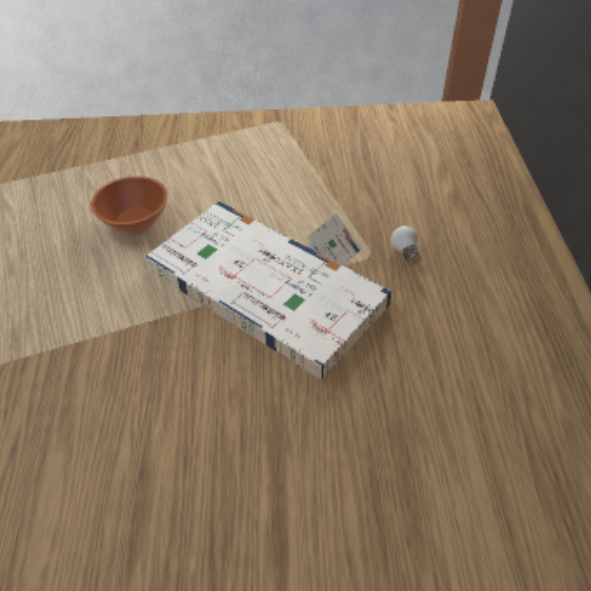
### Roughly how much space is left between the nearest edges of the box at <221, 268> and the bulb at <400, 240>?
2.2 inches

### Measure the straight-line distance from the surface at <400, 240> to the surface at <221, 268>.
8.1 inches

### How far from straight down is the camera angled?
42°

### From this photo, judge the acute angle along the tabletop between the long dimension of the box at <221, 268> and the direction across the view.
38°

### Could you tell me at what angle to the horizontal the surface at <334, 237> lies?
40°

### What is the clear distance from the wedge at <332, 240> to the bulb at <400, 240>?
1.4 inches

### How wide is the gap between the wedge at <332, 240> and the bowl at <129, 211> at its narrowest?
7.0 inches

